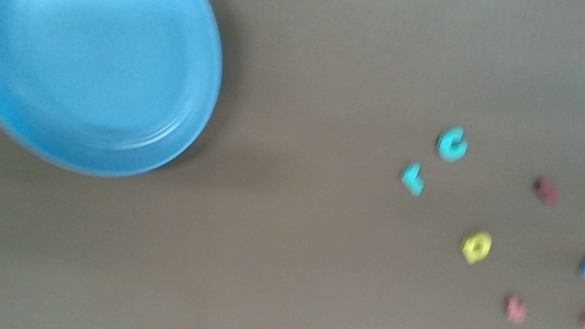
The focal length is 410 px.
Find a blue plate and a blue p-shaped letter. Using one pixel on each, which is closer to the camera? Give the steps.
Blue plate: pixel (89, 52), depth ≈ 32.3 cm
Blue p-shaped letter: pixel (452, 146), depth ≈ 36.8 cm
Compare the depths: 32.3 < 36.8
Answer: blue plate
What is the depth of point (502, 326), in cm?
47.7
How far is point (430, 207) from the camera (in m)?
0.40
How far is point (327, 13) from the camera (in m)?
0.32
